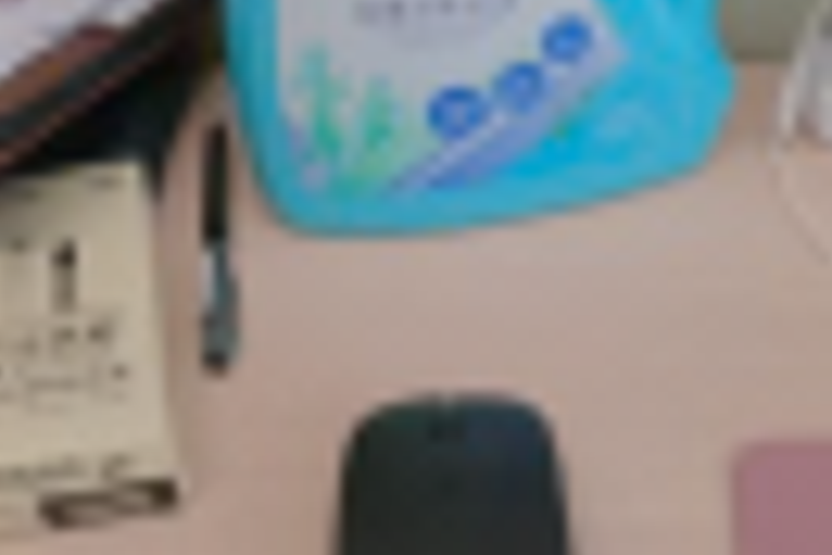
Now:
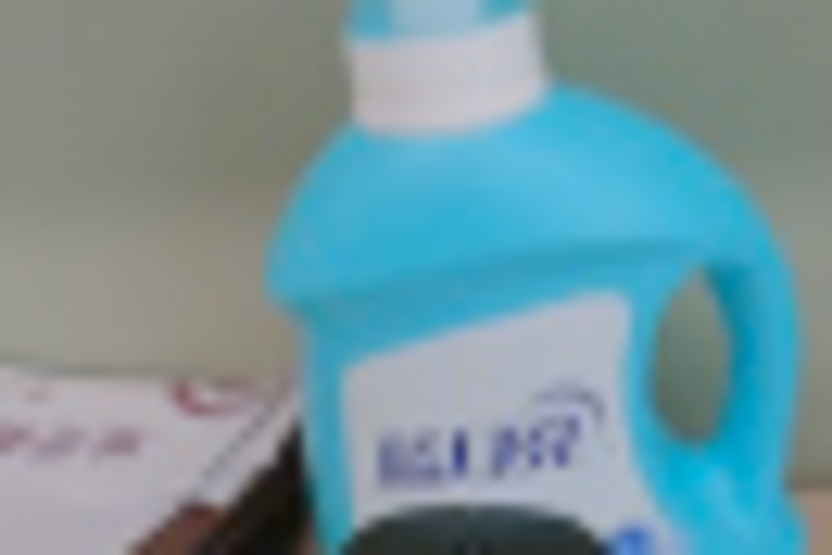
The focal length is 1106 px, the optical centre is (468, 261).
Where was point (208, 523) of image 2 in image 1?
[107, 41]
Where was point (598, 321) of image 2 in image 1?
out of view
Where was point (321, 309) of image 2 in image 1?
out of view
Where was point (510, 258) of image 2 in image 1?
out of view
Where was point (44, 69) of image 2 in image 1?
out of view
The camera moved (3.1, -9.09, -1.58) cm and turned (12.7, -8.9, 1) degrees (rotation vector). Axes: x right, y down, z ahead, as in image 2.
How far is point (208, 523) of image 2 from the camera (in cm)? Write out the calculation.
In image 1: (107, 41)
Lens distortion: too large to triangulate
Depth ≈ 40.8 cm
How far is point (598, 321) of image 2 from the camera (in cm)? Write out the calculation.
In image 1: out of view, so can't triangulate
Depth ≈ 33.7 cm
